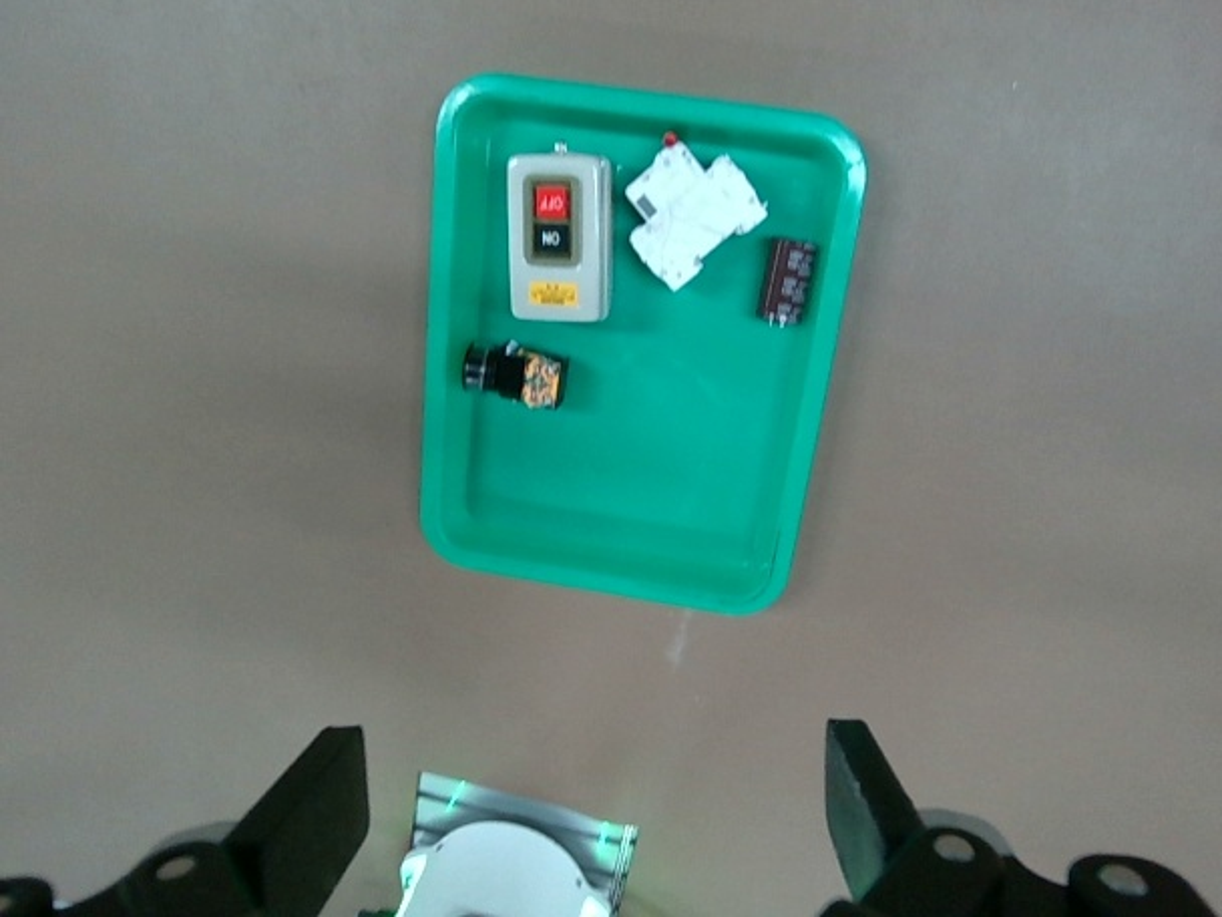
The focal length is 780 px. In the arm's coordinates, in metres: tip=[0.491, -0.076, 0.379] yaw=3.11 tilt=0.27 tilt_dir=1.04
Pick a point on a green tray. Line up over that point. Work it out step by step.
Green tray: at (658, 489)
Where the gripper would land: (707, 353)
Gap right in the image ≈ -0.035 m
Gap up in the image ≈ -0.098 m
Image right, in the arm's axes = (cos(yaw), sin(yaw)) = (cos(3.11), sin(3.11)) = (-1.000, 0.032)
Image up, in the arm's axes = (-sin(yaw), cos(yaw)) = (-0.032, -1.000)
Move = gap right × image right + gap up × image up = -0.035 × (-1.000, 0.032) + (-0.098) × (-0.032, -1.000) = (0.038, 0.097) m
New position = tip + move = (0.491, -0.076) + (0.038, 0.097) = (0.529, 0.021) m
Distance to move = √(0.038² + 0.097²) = 0.104 m
Lined up before moving (within 0.02 m)? 0.104 ≥ 0.02, so no
